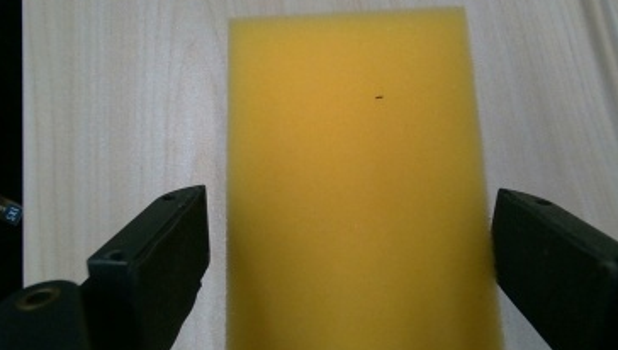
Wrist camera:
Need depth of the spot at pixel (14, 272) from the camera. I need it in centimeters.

23.5 cm from the camera.

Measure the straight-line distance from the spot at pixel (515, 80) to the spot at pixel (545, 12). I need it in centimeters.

Around 3.1 cm, point to point.

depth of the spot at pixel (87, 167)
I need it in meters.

Looks like 0.139 m.

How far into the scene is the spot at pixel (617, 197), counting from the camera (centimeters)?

Maybe 12.7 cm.

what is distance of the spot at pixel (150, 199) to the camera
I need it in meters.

It's 0.136 m away.

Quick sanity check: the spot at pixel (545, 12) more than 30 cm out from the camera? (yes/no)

No

